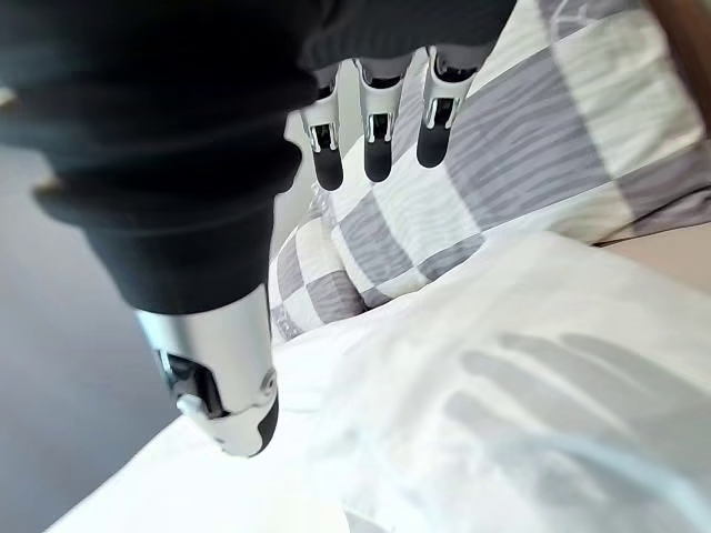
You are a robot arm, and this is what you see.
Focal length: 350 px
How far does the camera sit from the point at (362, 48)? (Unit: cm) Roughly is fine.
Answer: 6 centimetres
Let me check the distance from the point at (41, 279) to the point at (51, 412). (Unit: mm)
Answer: 478 millimetres
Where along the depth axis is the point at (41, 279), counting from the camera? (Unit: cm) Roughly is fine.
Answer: 121 centimetres
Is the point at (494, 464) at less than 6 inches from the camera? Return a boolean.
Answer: false
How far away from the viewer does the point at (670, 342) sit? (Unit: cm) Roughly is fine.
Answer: 20 centimetres
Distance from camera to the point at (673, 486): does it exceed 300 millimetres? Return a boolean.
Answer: false
